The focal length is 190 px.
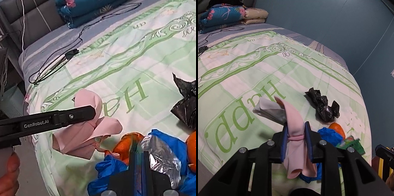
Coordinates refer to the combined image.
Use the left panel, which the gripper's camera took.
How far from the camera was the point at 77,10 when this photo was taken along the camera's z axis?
139.6 cm

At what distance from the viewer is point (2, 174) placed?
0.611 ft

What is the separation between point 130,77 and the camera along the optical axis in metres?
0.453

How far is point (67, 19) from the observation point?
1.636 metres

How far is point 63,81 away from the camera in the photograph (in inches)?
24.20

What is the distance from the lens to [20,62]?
161.7 cm

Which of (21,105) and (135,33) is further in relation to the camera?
(21,105)

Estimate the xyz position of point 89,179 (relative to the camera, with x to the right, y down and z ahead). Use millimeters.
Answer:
(-17, 124, 276)

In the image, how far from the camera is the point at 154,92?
36.4 centimetres

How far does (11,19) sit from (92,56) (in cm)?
148.1

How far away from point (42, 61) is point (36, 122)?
1.067 meters

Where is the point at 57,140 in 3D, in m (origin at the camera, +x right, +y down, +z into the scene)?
(-0.053, 0.053, 0.236)

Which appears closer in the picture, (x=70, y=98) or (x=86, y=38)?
(x=70, y=98)

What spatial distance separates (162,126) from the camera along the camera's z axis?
28.3cm

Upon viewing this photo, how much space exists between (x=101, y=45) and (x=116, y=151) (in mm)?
576

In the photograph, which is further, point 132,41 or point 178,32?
point 132,41

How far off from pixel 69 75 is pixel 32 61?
81.4cm
